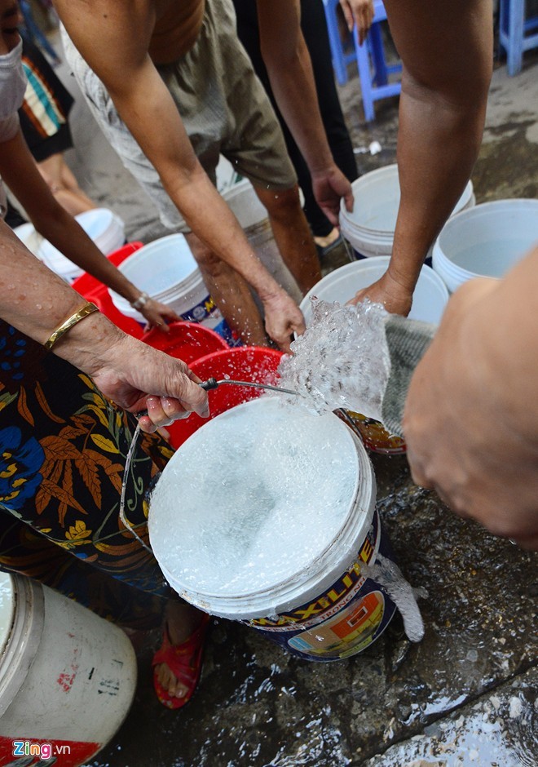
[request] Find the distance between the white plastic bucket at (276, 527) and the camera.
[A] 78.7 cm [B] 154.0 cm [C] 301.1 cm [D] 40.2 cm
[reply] A
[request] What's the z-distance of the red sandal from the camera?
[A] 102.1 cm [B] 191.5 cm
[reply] A
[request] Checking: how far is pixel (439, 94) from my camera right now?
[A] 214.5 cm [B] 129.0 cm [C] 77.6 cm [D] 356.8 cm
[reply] C
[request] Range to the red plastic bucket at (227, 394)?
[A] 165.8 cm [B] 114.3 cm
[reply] B
